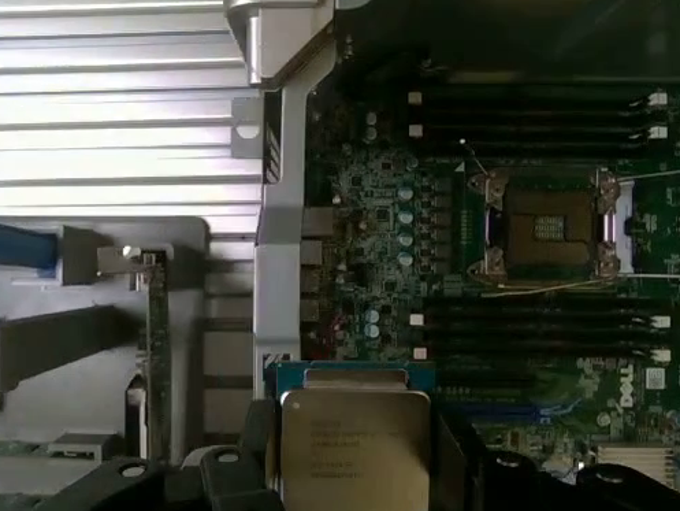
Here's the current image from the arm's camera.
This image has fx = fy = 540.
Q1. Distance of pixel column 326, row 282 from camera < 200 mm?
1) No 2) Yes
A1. 1

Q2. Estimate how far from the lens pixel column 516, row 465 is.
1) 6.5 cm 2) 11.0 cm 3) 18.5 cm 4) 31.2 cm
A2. 2

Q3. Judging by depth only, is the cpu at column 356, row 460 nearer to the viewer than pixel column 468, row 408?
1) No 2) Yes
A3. 2

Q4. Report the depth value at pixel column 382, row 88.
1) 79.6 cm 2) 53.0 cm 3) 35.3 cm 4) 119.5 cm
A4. 3

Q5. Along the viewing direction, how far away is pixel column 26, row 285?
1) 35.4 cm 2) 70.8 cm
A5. 1

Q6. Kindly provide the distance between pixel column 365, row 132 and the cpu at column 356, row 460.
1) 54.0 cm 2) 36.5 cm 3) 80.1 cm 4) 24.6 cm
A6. 4

